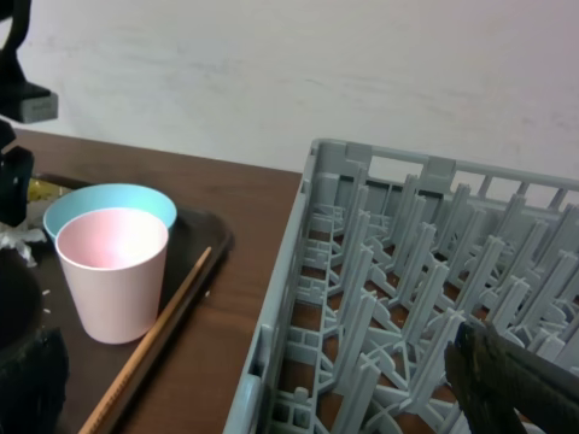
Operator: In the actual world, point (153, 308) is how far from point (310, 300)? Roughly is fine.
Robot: 0.14 m
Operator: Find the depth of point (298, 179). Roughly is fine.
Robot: 0.60 m
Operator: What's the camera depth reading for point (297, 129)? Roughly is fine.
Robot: 0.59 m
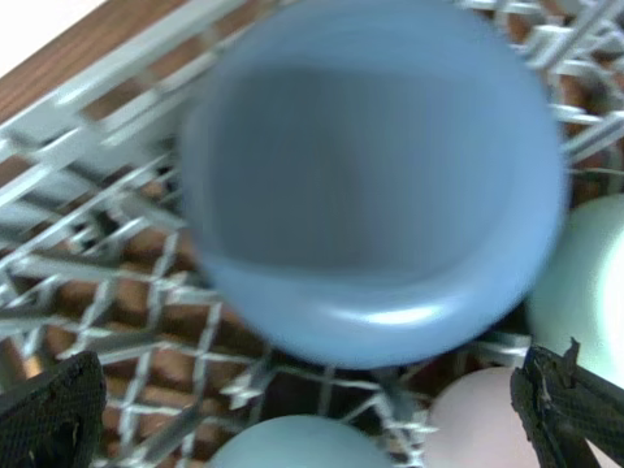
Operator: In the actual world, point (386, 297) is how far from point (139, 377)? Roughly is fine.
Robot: 0.17 m
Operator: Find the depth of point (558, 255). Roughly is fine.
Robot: 0.21 m
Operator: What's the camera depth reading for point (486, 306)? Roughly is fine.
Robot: 0.18 m
